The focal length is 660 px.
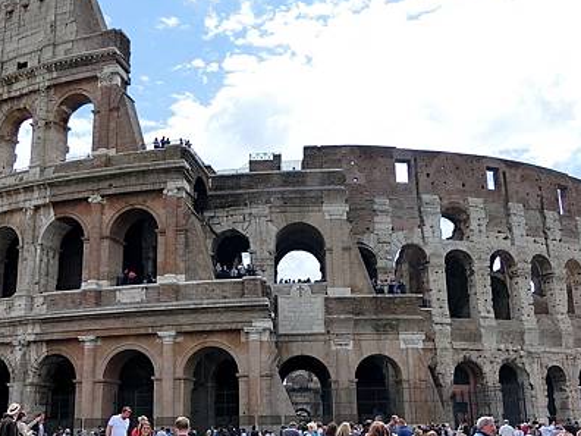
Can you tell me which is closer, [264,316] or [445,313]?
[264,316]

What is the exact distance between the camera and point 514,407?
31550 mm

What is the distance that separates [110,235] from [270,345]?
7.45 metres

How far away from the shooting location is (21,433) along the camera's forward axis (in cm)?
1252

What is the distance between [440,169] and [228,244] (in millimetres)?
10909

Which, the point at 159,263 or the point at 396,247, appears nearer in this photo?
the point at 159,263

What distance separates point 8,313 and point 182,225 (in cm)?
766

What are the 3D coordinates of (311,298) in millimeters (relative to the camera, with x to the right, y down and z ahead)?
(828, 3185, 26150)

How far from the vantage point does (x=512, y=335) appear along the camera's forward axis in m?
31.0

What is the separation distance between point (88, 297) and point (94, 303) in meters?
0.33

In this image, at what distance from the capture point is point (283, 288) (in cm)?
2656

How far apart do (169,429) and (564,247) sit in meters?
22.9

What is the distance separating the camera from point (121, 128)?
25860mm

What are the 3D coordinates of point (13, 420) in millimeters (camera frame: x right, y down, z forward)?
(-5343, 3913, 12496)

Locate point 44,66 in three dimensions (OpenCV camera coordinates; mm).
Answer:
(-10165, -6242, 27255)

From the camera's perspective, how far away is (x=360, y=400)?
28.2 m

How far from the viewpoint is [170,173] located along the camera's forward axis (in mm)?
24385

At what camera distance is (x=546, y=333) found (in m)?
31.9

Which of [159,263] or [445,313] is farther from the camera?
[445,313]

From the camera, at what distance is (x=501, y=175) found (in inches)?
1332

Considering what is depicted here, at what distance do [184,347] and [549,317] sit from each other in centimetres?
1900

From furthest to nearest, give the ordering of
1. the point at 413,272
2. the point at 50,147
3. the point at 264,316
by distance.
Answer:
the point at 413,272, the point at 50,147, the point at 264,316

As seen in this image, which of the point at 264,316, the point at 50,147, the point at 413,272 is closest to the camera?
the point at 264,316
